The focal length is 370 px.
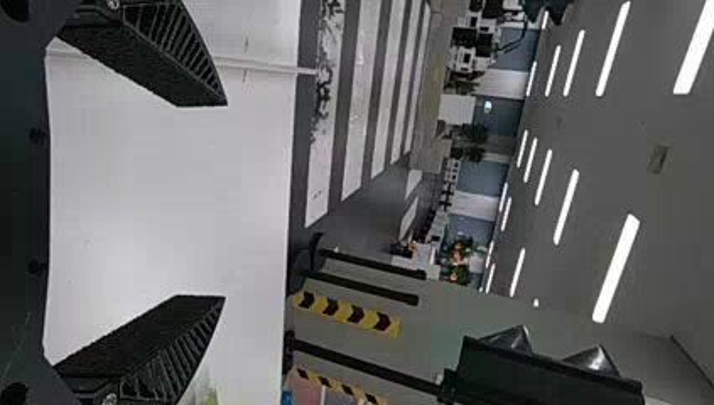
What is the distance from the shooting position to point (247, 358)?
0.613 metres

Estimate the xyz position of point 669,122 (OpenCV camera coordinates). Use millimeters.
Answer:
(2822, -726, 3280)

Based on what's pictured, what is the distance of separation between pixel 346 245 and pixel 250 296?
10.587 feet

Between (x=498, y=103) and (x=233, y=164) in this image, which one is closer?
(x=233, y=164)

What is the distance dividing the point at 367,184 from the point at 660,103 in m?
2.973

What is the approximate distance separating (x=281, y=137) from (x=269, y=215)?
12.6 centimetres

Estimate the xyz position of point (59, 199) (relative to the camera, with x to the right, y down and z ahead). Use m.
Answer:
(-0.229, -0.002, 0.279)

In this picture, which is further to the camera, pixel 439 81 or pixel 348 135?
pixel 439 81

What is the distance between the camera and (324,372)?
2741 millimetres

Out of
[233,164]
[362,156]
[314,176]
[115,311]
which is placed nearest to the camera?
[115,311]

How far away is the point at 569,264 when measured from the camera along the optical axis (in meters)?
5.130

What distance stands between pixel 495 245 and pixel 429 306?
10.756 metres

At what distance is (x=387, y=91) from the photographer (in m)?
4.140

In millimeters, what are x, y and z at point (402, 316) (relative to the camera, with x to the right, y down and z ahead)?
(323, 812, 2609)

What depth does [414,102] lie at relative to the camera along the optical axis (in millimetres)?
5909

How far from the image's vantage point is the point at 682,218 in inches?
109.92

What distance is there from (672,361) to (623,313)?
106.3 centimetres

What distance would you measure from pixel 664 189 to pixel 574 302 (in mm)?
2046

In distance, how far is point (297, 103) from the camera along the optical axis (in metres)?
2.184

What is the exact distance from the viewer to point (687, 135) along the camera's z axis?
2948 millimetres

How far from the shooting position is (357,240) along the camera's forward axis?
163.69 inches

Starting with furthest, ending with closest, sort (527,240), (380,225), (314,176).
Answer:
(527,240)
(380,225)
(314,176)

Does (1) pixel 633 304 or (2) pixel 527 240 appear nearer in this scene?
(1) pixel 633 304
